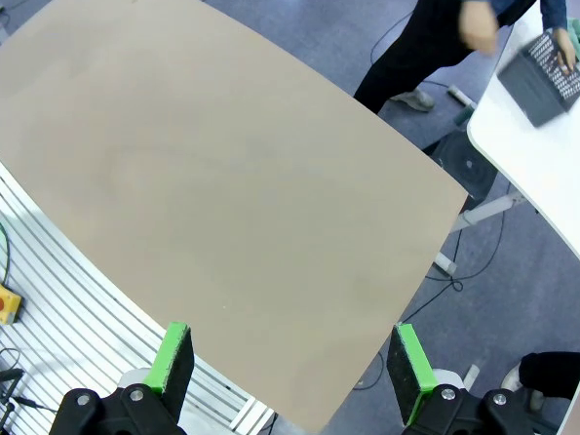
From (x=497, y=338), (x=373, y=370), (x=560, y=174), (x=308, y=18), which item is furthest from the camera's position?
(x=308, y=18)

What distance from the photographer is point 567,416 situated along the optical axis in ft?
2.393

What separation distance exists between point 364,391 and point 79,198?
140.4 centimetres

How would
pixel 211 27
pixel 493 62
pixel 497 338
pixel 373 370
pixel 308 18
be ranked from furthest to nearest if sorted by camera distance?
pixel 493 62 > pixel 308 18 > pixel 497 338 > pixel 373 370 > pixel 211 27

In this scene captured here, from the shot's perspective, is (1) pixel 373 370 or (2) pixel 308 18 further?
(2) pixel 308 18

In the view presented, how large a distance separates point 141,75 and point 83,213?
12.49 inches

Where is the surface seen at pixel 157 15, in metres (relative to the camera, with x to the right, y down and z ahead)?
(-0.324, -0.497, 0.723)

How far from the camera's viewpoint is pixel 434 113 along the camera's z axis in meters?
1.878

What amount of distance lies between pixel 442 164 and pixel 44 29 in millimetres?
1409

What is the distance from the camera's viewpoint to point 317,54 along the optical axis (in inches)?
72.19

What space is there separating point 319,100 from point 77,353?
76.4 cm

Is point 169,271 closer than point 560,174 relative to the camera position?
Yes

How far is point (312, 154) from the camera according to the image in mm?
684

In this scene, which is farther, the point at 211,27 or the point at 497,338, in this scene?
the point at 497,338

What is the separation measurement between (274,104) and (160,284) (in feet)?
1.360

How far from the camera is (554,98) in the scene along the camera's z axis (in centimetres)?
72.2

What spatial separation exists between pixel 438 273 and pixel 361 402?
0.730m

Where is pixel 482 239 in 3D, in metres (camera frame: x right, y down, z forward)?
(1.049, 0.114, 1.730)

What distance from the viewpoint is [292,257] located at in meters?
0.626

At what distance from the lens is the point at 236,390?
675 millimetres

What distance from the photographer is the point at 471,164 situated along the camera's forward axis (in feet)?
4.276

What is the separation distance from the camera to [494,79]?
84.3 centimetres

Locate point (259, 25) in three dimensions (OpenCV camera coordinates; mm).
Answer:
(-177, -1110, 1833)
